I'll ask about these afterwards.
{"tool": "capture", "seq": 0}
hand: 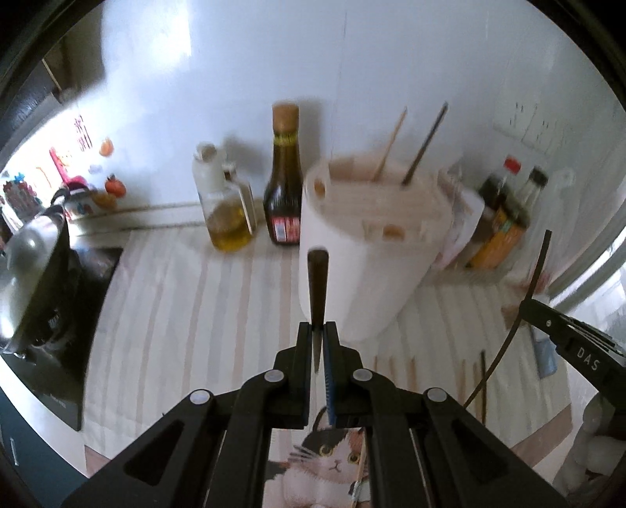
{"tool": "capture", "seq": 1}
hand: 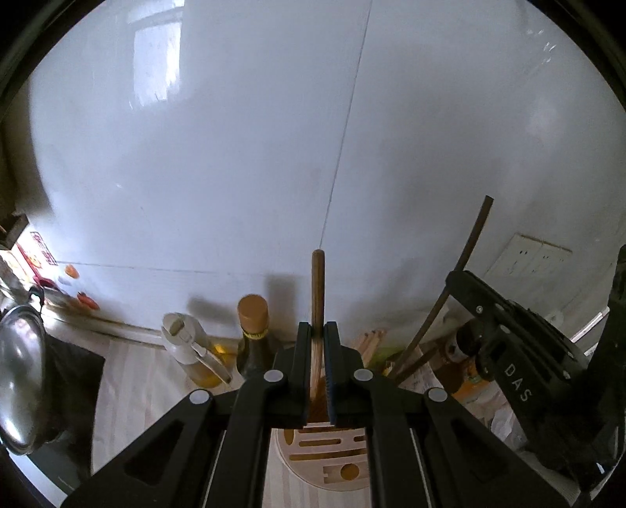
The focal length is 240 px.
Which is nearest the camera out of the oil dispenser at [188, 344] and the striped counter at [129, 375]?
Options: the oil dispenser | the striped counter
the oil dispenser
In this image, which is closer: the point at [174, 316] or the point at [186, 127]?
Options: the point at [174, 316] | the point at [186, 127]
the point at [186, 127]
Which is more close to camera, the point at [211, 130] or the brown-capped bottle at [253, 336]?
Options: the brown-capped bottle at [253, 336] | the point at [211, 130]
the point at [211, 130]
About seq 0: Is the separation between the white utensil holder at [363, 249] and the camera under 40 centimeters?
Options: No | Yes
Yes
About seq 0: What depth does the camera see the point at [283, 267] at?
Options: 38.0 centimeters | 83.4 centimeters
38.0 centimeters
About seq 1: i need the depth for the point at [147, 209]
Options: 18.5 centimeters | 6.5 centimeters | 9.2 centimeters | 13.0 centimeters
18.5 centimeters
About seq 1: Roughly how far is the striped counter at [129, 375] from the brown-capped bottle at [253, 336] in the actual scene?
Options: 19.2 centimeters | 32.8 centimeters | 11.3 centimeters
32.8 centimeters
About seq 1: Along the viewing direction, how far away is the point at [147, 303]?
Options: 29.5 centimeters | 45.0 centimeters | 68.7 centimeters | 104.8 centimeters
29.5 centimeters
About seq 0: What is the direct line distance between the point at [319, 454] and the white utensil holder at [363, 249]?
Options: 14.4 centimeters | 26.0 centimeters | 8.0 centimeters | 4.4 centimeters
26.0 centimeters
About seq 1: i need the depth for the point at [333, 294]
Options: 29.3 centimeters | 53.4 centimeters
29.3 centimeters
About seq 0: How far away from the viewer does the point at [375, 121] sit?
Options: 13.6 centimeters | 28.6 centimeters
28.6 centimeters
